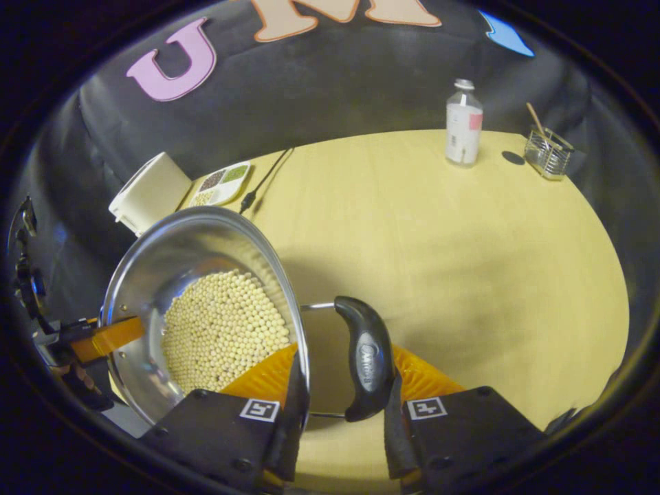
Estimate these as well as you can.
Ranking the spot at x=388, y=185 and the spot at x=467, y=292 by distance from the camera, which comes out farther?
the spot at x=388, y=185

what depth is the spot at x=212, y=179 at
Give it in mm.
roughly 510 millimeters

Less than 640 millimeters between the lens and the spot at x=504, y=201? Reply YES or NO.
YES

How far is the spot at x=493, y=179 located from the spot at x=405, y=146 in mm?
roughly 202 millimeters

Please estimate how far the spot at x=212, y=179 lies from the spot at x=446, y=151. Give it in mm.
roughly 563 millimeters

Say the depth of the spot at x=493, y=179. Give it in mm.
roughly 302 millimeters

